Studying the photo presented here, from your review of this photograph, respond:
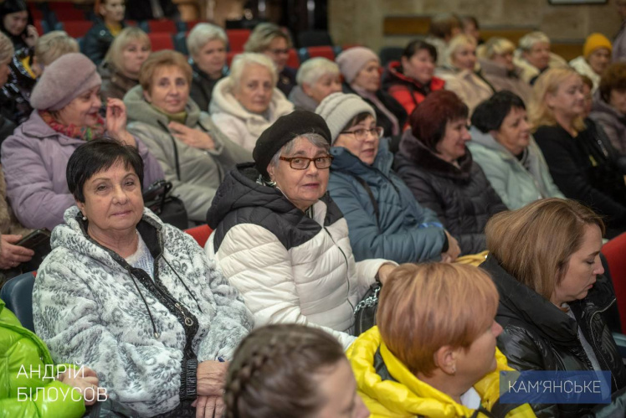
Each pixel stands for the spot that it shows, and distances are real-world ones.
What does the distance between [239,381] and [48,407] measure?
73cm

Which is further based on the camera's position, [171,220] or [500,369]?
[171,220]

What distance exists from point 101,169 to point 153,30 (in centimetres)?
639

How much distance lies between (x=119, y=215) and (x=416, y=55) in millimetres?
3988

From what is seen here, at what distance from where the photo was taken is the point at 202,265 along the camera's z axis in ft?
7.27

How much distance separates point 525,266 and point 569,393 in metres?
0.37

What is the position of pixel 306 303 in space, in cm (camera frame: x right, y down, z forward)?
(-2, 33, 235)

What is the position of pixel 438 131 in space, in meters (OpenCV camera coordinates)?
(0.65, -0.39, 3.42)

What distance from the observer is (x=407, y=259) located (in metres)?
2.85

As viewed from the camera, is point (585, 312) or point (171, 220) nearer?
point (585, 312)

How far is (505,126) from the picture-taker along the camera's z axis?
12.5ft

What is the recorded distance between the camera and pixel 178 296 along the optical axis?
6.95 feet

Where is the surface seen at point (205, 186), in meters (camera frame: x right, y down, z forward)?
(-0.58, -0.12, 3.60)

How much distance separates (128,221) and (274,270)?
497 mm

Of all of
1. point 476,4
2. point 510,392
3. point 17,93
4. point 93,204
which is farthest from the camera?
point 476,4

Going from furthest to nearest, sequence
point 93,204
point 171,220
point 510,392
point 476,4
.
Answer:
point 476,4, point 171,220, point 93,204, point 510,392

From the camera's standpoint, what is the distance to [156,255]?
2162mm

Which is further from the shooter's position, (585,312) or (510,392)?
(585,312)

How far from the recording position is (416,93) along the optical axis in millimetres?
5597

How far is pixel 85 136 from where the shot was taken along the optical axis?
308 cm

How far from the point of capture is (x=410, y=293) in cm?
156

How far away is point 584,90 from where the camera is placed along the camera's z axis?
4.44 m

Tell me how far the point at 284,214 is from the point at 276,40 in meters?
3.53
